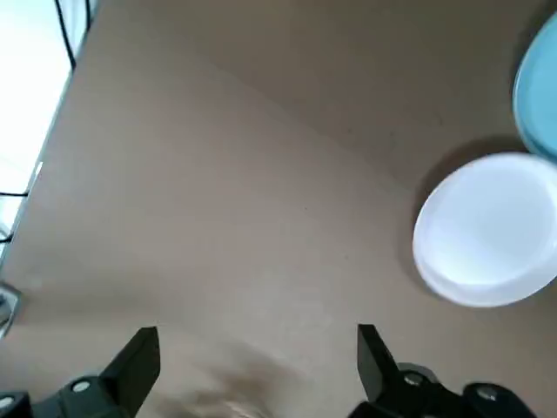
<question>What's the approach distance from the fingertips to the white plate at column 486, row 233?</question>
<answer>around 24.5 centimetres</answer>
